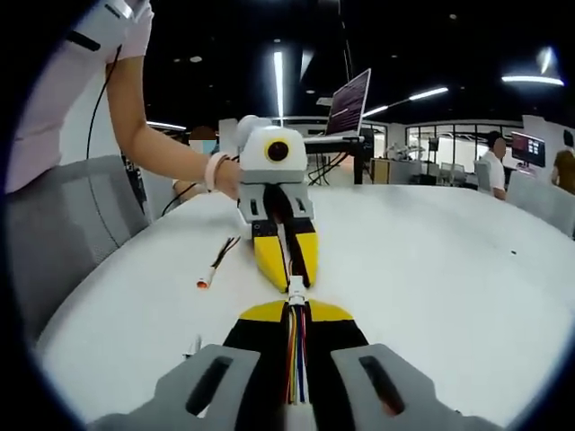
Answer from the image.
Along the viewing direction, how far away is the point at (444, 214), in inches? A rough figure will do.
12 inches
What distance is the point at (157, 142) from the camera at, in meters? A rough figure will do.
0.26 meters
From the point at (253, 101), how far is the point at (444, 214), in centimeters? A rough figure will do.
527 centimeters
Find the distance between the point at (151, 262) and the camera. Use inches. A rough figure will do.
7 inches
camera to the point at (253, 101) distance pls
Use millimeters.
4321 millimeters
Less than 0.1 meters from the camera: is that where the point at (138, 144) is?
nope
